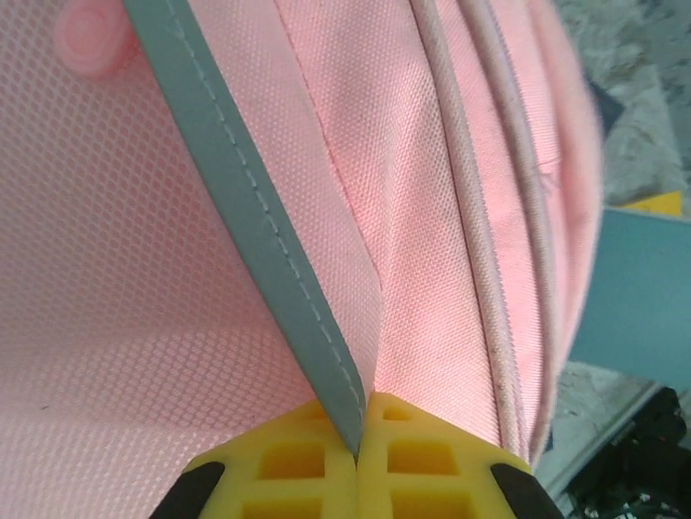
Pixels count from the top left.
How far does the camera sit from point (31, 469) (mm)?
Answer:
roughly 95 millimetres
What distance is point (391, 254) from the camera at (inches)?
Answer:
roughly 4.2 inches
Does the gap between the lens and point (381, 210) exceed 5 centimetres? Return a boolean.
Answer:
true
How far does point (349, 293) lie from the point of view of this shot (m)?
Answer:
roughly 0.094 metres
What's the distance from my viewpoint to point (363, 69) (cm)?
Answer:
roughly 10.1 centimetres
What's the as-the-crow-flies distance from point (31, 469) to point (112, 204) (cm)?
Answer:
roughly 6.4 centimetres
